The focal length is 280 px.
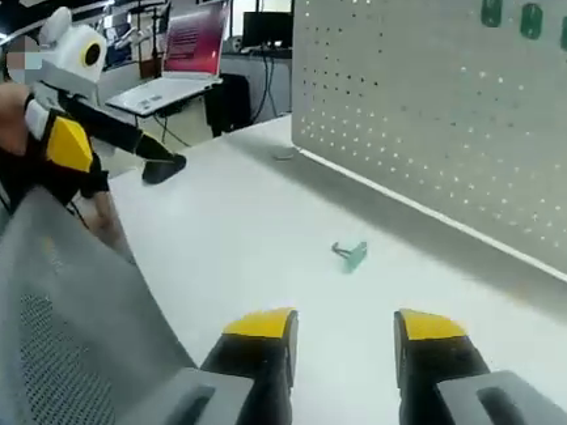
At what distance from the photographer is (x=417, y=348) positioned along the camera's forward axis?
0.073 meters

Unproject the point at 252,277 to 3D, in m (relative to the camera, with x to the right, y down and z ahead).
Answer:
(-0.038, 0.076, 0.319)

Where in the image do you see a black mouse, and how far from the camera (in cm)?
(164,170), 50.2 cm

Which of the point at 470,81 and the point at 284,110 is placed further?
the point at 284,110

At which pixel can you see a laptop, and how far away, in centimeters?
(173, 56), 78.0 centimeters

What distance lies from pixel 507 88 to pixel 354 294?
30.2cm

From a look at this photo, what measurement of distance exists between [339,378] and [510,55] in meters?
0.386

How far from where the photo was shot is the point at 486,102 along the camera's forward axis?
0.810ft

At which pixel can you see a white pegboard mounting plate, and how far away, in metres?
(494, 122), 0.250 metres

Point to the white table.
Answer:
[235, 238]

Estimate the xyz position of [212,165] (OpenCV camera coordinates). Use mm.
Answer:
(-144, -91, 542)

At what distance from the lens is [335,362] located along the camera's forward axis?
22.9 cm

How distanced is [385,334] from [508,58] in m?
0.337

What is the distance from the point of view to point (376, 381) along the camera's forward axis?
0.209 metres

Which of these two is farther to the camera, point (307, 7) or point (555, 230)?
point (307, 7)

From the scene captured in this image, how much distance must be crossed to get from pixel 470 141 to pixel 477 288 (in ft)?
0.624

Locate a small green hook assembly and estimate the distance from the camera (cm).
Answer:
(354, 253), 31.9 cm

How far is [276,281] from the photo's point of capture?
0.313 meters

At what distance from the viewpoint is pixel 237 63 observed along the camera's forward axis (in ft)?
8.052

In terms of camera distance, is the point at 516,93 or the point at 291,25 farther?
the point at 291,25

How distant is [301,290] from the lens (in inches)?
11.84

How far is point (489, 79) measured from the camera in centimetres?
23.0
